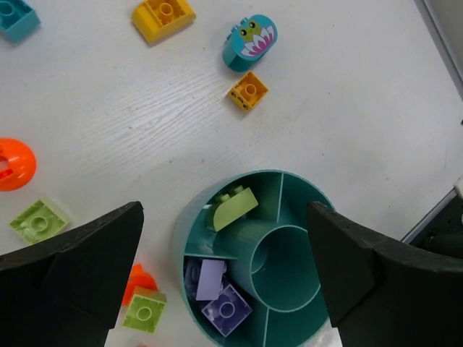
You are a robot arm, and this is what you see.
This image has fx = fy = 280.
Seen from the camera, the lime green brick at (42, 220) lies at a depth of 24 cm.
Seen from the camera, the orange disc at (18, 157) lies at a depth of 25 cm.
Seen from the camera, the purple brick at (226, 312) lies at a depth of 23 cm.
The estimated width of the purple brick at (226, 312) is 3 cm.
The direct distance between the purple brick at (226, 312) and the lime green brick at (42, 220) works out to 17 cm.
